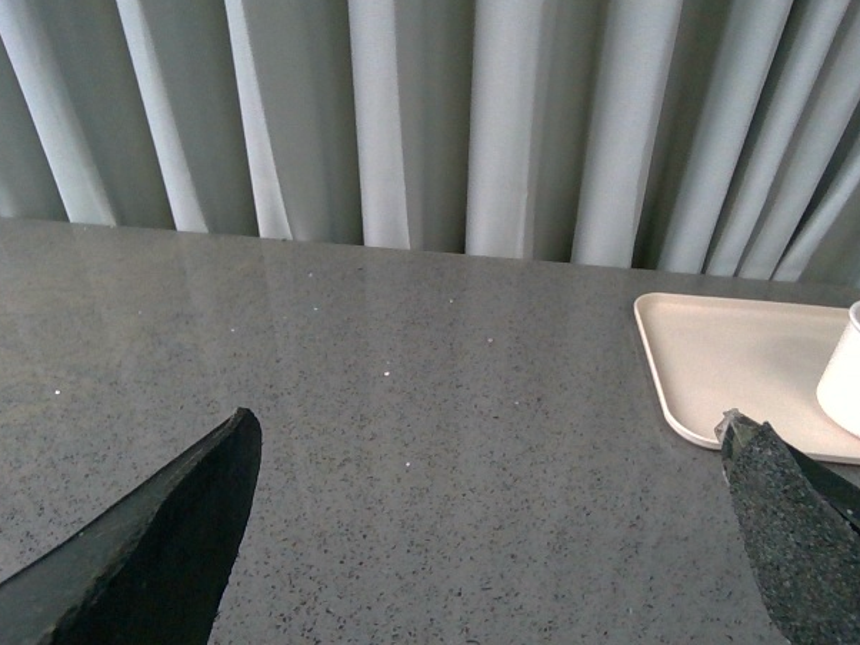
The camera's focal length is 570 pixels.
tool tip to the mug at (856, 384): 42.1cm
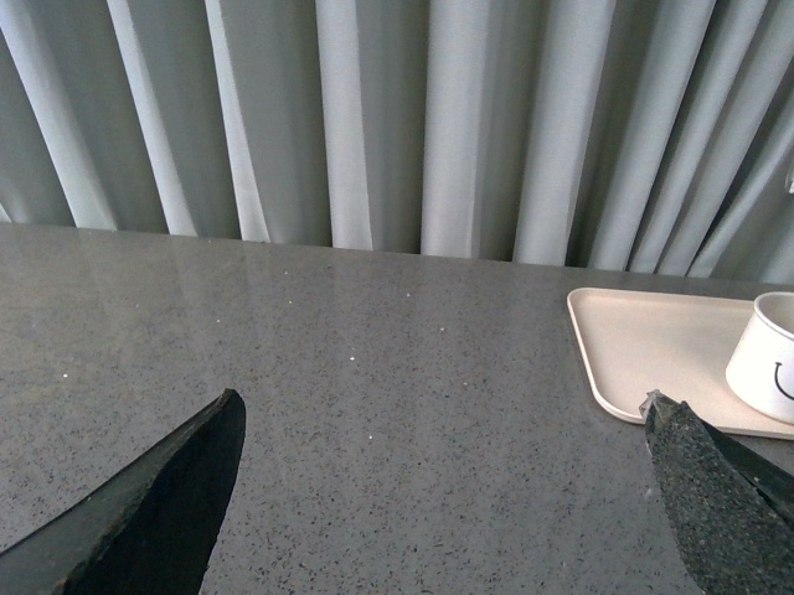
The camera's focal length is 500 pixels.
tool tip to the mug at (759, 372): 42.4cm
